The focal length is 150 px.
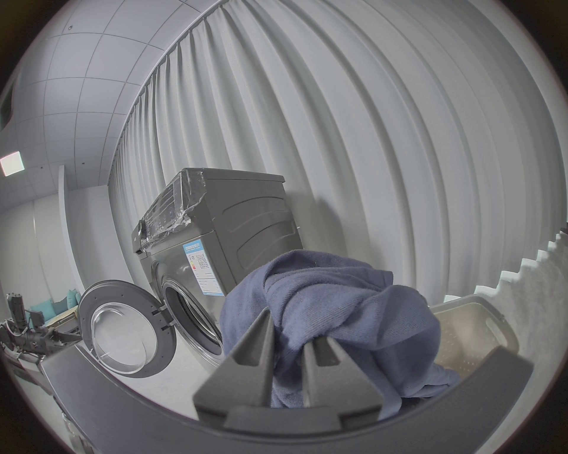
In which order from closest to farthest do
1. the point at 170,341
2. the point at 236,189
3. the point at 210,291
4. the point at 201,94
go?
the point at 210,291, the point at 236,189, the point at 170,341, the point at 201,94

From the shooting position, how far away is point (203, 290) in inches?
10.81

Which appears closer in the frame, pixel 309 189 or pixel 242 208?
pixel 242 208

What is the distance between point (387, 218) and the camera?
1.914ft

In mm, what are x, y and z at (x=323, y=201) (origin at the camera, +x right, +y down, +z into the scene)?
(178, -118, 698)

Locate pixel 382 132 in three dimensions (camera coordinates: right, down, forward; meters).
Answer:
(0.400, -0.387, 0.506)

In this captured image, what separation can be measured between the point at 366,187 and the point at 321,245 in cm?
34.8

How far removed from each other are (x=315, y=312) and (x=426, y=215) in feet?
2.45

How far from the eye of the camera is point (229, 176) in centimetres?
32.4

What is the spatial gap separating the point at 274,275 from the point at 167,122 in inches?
62.52

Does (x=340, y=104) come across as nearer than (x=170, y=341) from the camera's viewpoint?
No

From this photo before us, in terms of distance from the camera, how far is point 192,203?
233mm

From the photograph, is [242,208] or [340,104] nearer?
[242,208]

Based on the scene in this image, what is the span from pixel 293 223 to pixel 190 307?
56.3 centimetres

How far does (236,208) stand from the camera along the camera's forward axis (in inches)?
12.81

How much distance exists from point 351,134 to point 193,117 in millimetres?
1087

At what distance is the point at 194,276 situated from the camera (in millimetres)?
277

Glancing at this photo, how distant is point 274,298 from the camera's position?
0.257 feet

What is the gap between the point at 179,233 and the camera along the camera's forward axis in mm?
261

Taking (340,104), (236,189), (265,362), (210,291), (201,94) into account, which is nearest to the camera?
(265,362)

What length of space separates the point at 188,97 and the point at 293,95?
92.3cm

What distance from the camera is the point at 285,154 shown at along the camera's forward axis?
0.69 m

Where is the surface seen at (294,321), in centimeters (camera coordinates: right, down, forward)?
(0.5, 4.6, 6.6)
